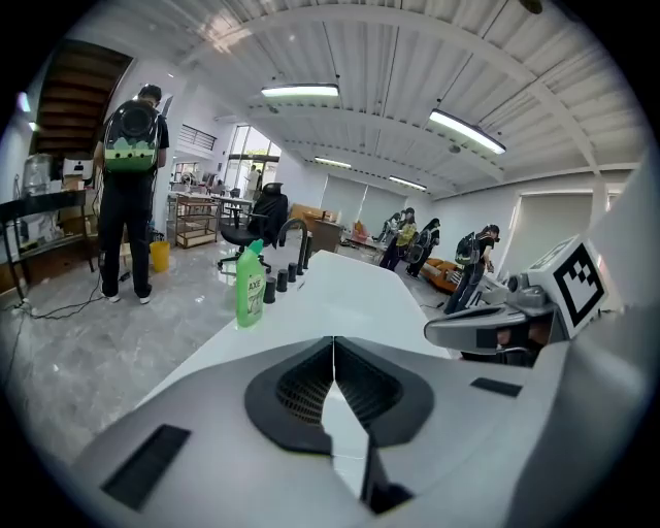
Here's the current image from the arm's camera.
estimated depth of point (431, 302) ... 238 cm
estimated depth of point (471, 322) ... 11 cm
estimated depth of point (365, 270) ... 122 cm
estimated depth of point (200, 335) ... 81 cm
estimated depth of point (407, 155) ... 308 cm
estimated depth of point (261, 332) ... 40 cm
